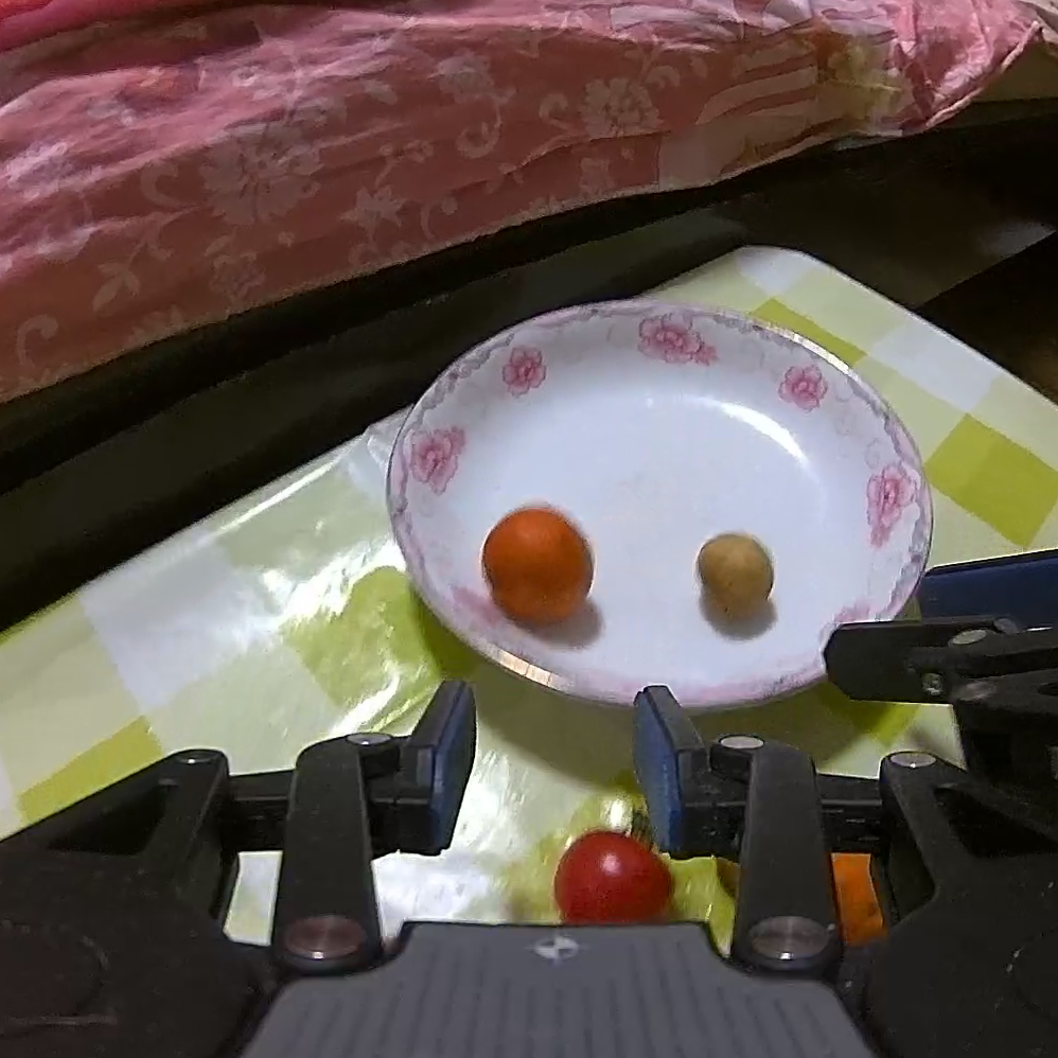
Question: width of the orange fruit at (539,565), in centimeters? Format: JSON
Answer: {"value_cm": 3.3}

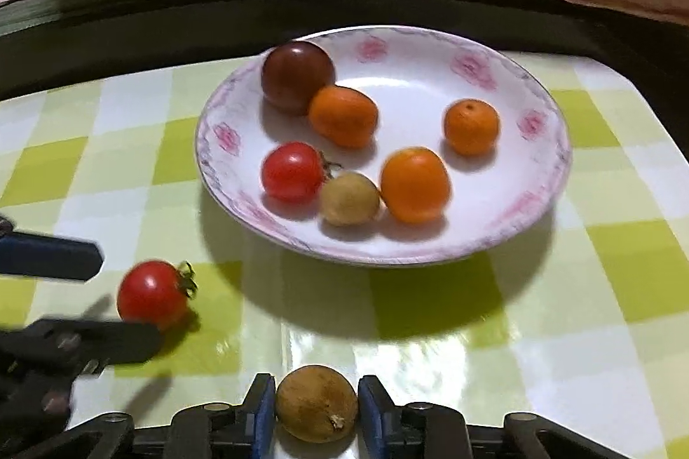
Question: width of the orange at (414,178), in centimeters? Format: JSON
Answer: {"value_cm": 3.0}

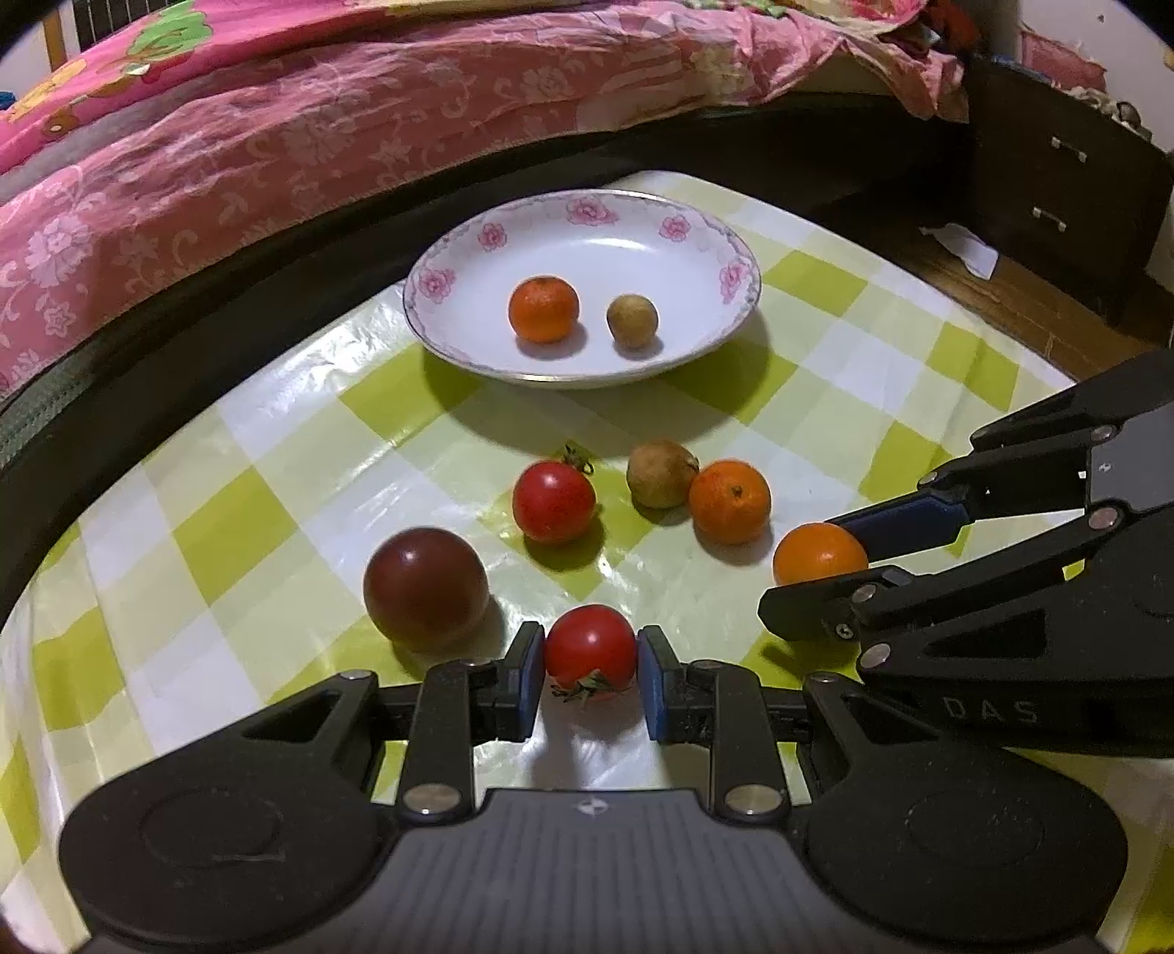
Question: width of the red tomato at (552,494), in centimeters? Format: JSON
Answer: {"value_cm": 3.0}

